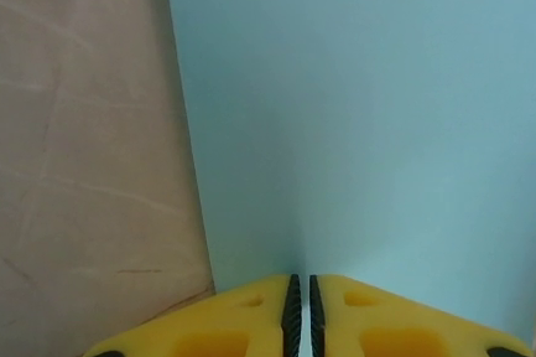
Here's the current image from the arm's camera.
Hey, is the hand aimed at the paper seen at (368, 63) to within about 3.1 centimetres? (yes/no)

no

